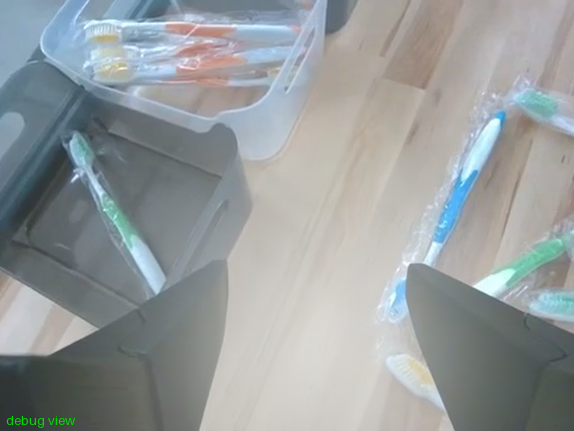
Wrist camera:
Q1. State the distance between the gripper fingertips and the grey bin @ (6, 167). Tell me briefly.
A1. 30.3 cm, roughly.

